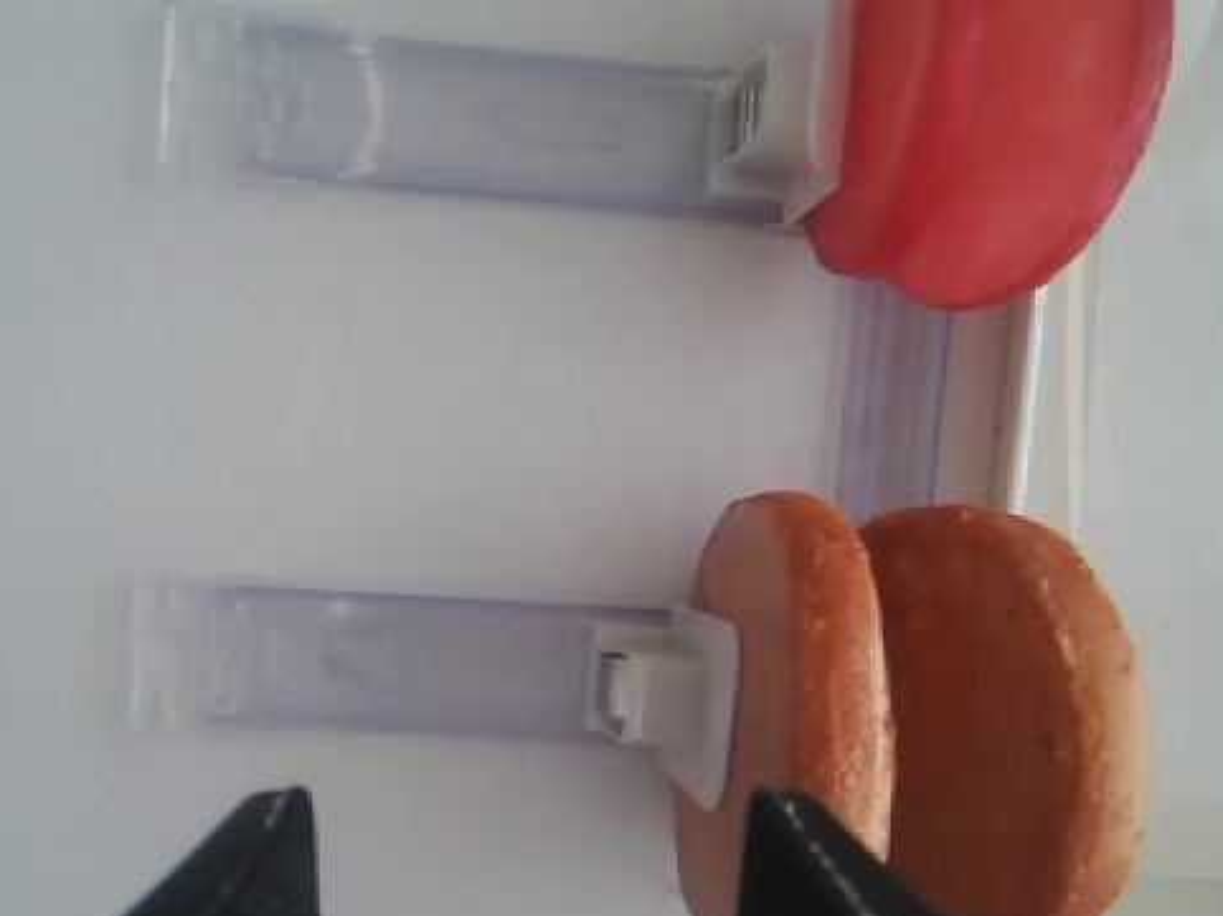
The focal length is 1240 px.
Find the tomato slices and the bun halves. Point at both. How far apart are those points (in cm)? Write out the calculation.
Tomato slices: pixel (990, 128), depth ≈ 23.4 cm
Bun halves: pixel (952, 739), depth ≈ 24.1 cm
Offset across the image ≈ 11.5 cm
Depth offset = 24.1 - 23.4 = 0.7 cm
Straight-line distance = √(offset across the image² + depth offset²) = √(11.5² + 0.7²) = 11.5 cm
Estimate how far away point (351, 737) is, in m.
0.30
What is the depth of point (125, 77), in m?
0.29
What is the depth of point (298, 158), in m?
0.29
